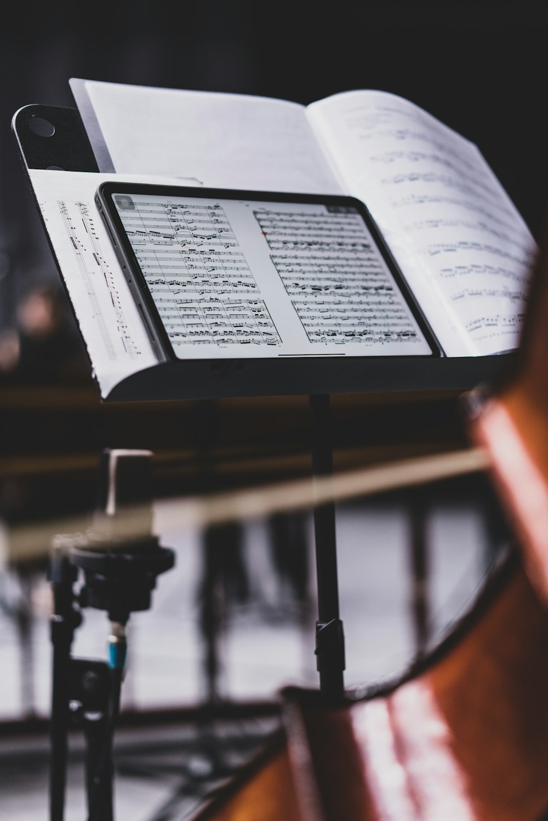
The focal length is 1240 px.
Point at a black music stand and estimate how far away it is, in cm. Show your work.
Position in the image: (263, 376)
Endpoints: (37, 105), (341, 700)
Size in the image = √((341 − 37)² + (700 − 105)²) = 668 px
Actual size ≈ 65.0 cm
Distance from the camera = focal length × actual size / size in the image = 1240 × 65.0 / 668 = 120.7 cm
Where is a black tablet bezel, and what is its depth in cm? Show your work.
Position in the image: (241, 195)
Endpoints: (108, 225), (413, 296)
Size in the image = √((413 − 108)² + (296 − 225)²) = 313 px
Actual size ≈ 29.8 cm
Distance from the camera = focal length × actual size / size in the image = 1240 × 29.8 / 313 = 118.1 cm
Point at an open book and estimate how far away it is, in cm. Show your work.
Position in the image: (301, 158)
Endpoints: (34, 174), (526, 227)
Size in the image = √((526 − 34)² + (227 − 174)²) = 495 px
Actual size ≈ 52.7 cm
Distance from the camera = focal length × actual size / size in the image = 1240 × 52.7 / 495 = 132.0 cm
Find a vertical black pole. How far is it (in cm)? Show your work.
Position in the image: (327, 562)
Endpoints: (319, 394), (332, 702)
Size in the image = √((332 − 319)² + (702 − 394)²) = 308 px
Actual size ≈ 31.3 cm
Distance from the camera = focal length × actual size / size in the image = 1240 × 31.3 / 308 = 126.0 cm
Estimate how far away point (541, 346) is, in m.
0.771
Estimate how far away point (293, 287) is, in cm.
119.9
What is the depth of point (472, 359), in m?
1.239
